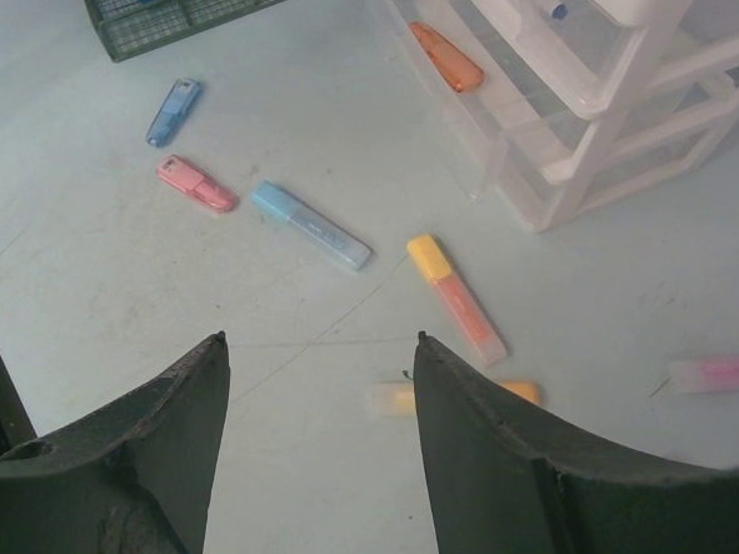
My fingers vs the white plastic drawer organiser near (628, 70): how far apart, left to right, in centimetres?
17.3 cm right
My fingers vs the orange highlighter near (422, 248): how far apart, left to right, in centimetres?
7.9 cm right
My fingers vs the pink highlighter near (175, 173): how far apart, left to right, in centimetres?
13.5 cm left
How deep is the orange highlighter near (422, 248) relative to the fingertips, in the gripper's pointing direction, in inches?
8.4 in
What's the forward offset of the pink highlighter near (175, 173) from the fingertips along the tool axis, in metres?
0.310 m
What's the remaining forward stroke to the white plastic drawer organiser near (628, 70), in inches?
8.0 in
